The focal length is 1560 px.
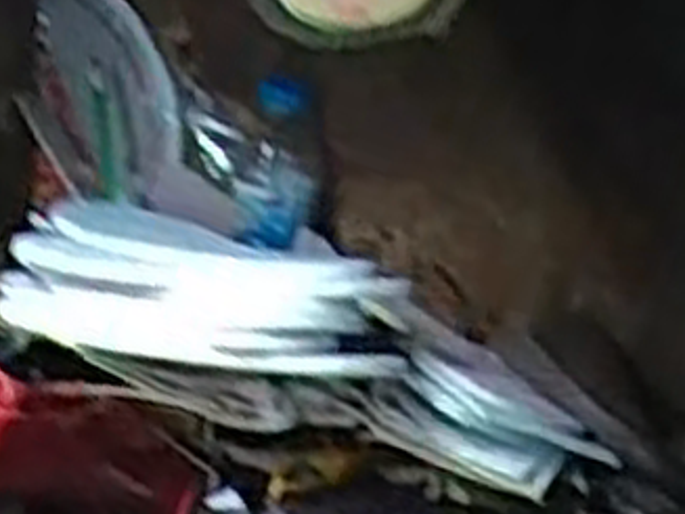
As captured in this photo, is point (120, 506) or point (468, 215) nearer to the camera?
point (120, 506)

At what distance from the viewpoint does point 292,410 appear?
2.549 ft

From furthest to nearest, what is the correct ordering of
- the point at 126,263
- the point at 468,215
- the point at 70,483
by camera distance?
the point at 468,215, the point at 126,263, the point at 70,483

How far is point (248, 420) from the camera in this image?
783 mm

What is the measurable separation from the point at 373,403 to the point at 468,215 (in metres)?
0.23

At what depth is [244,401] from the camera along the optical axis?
2.531ft

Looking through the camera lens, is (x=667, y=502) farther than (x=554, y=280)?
No

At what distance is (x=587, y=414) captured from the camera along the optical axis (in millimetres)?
765

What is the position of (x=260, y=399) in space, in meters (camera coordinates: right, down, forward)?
(-0.041, 0.071, 0.772)

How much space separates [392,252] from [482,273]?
0.197 feet

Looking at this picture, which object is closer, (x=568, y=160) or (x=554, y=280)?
(x=568, y=160)

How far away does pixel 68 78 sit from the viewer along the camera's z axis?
1.00m

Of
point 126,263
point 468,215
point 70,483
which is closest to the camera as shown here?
point 70,483

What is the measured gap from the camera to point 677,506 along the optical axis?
753 mm

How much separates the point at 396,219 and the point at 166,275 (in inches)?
9.05

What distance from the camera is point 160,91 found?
98.6 cm

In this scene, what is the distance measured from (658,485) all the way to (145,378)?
0.827 feet

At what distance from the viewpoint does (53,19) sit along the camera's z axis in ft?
3.25

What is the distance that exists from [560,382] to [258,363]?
0.15 meters

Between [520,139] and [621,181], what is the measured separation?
64mm

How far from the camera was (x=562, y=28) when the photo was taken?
0.75m

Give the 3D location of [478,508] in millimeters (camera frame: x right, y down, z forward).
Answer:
(65, 120, 744)

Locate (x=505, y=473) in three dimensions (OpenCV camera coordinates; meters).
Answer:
(0.074, 0.098, 0.710)
